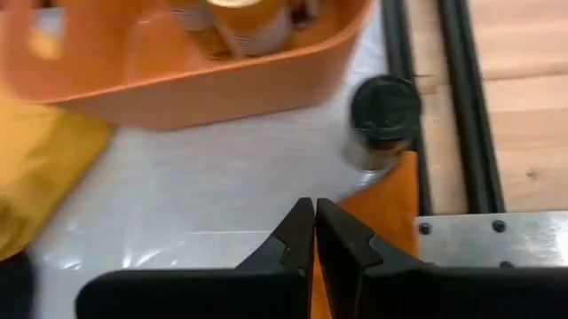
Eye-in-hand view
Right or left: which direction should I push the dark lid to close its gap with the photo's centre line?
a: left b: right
a
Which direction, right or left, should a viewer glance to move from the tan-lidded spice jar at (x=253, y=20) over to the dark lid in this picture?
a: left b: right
b
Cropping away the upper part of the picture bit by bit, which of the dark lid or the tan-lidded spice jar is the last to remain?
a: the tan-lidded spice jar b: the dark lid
b
